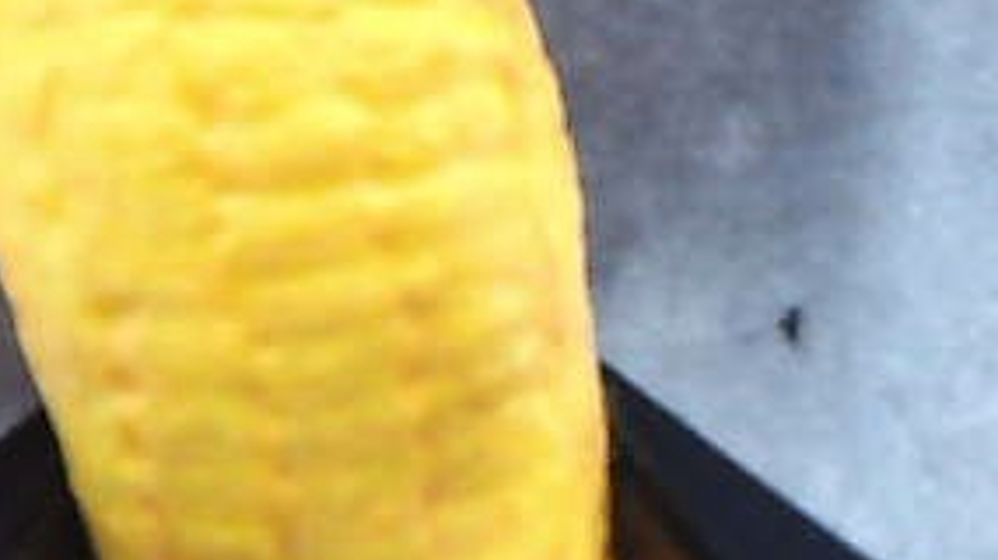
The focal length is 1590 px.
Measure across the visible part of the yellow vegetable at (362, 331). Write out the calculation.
Real span ≈ 3.8 cm
Edges: (45, 402), (585, 282)
Apparent span = √((585 - 45)² + (402 - 282)²) = 553 px
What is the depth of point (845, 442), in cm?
15.4
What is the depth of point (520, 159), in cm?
10.4
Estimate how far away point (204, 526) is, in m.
0.104
